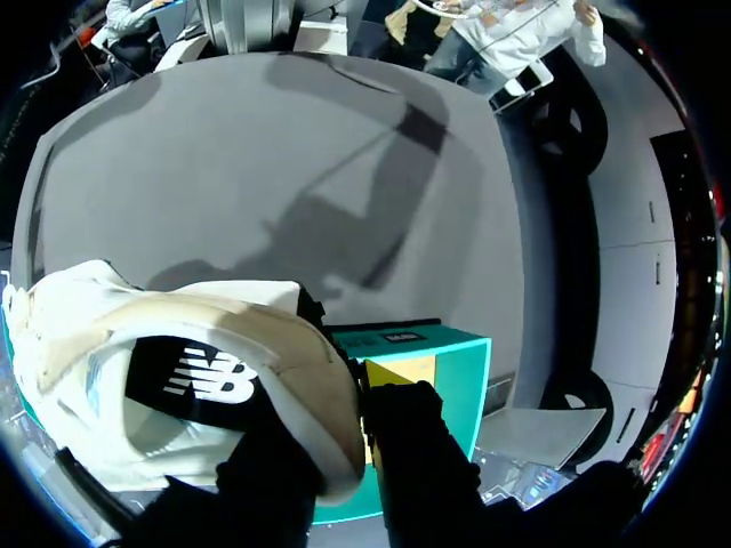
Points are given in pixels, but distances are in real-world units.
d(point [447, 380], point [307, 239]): 14 in.
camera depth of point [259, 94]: 14 in.
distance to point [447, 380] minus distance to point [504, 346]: -4 in.
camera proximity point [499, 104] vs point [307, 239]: Point [307, 239].
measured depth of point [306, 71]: 15 in.
